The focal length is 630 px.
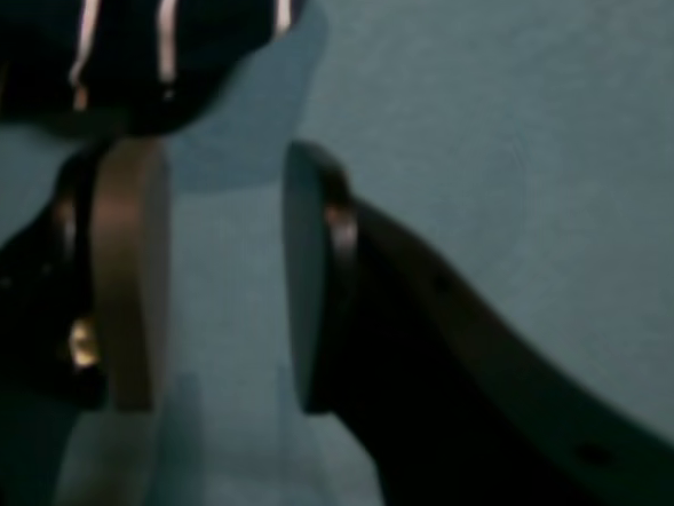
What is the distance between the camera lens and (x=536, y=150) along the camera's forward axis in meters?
0.17

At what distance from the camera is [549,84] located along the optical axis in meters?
0.17

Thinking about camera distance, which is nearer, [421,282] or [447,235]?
[421,282]

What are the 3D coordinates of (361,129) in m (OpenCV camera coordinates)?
(0.006, -0.033, 0.172)

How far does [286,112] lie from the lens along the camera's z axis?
0.17 metres

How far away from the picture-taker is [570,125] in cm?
17.1

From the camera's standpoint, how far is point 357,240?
0.292 ft

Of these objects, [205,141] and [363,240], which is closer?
[363,240]

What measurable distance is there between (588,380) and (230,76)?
120 millimetres

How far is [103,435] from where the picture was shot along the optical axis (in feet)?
0.55

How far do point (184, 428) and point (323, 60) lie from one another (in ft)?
0.35

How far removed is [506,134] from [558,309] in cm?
4.6

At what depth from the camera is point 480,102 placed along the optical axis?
0.17 metres

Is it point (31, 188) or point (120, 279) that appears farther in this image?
point (31, 188)

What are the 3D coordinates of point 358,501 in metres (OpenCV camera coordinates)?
(0.004, 0.063, 0.166)

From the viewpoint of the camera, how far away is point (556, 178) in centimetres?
17.0

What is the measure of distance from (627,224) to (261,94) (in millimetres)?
98

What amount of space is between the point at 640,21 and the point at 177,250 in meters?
0.13

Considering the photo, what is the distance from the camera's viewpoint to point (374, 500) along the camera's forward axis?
0.17 meters

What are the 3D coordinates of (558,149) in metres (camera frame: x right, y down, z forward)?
(0.055, -0.027, 0.171)
